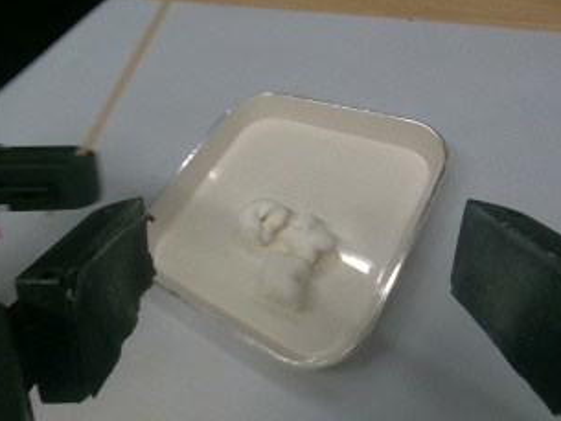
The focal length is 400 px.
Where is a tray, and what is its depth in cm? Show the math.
Location: (343, 162)
Opposite edges: (231, 327), (341, 107)
Apparent span = √((341 − 231)² + (327 − 107)²) = 246 px
Actual span ≈ 14.9 cm
Depth = focal length × actual span / apparent span = 400 × 14.9 / 246 = 24.2 cm
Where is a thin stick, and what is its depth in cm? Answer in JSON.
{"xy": [83, 149], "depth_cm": 17.6}
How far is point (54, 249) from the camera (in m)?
0.070
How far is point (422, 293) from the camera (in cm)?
19.1
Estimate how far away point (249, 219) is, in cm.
22.9
